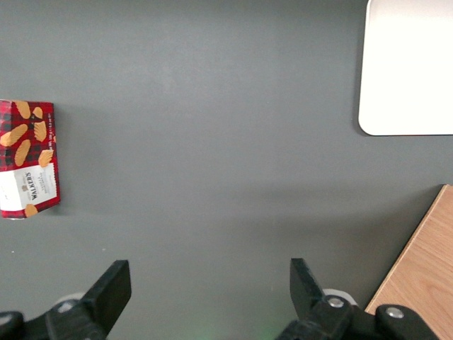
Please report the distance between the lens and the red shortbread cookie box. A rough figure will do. approx. 20 inches
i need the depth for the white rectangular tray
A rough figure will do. approx. 21 inches
